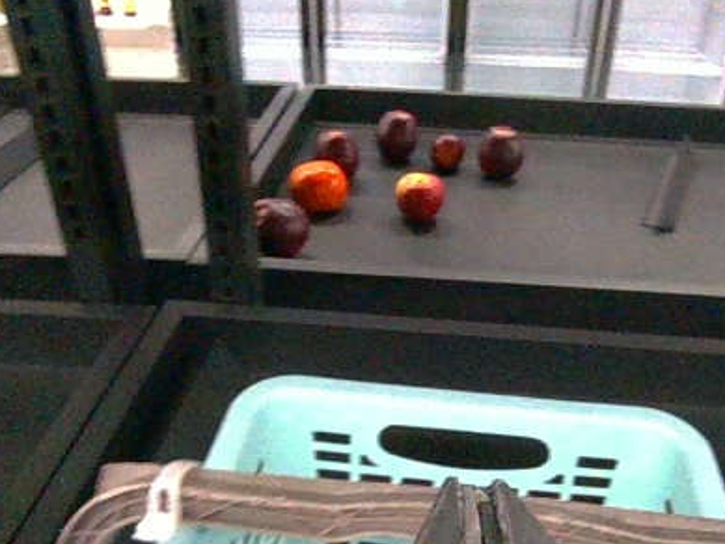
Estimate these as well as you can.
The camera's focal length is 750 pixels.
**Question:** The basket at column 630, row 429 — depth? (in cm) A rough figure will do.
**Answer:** 42 centimeters.

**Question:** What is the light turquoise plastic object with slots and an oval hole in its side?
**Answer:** A plastic basket

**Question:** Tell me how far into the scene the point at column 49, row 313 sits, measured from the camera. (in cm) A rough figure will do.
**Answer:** 80 centimeters.

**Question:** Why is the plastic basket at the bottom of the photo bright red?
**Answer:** The basket isn't red; it is a light turquoise green.

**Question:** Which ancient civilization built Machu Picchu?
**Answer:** Machu Picchu was built by the Inca in the 15th century.

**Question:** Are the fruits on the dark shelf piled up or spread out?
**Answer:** They are spread out in a loose group on the shelf surface.

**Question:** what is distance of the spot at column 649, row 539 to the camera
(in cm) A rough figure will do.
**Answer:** 22 centimeters.

